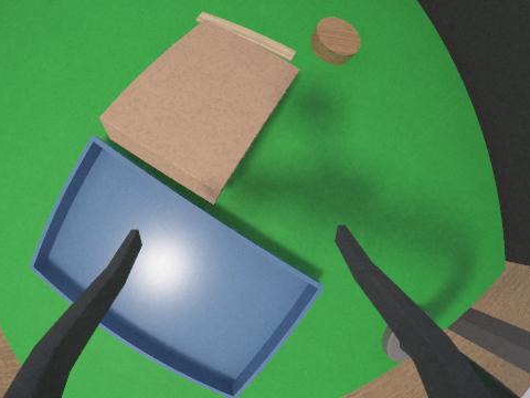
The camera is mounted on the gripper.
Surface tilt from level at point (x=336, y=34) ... 0 deg
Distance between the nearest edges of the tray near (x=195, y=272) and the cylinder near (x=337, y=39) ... 0.25 m
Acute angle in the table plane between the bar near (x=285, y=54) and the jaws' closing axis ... 28 deg
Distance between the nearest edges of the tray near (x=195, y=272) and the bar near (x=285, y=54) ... 0.20 m
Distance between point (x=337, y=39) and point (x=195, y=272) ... 0.34 m
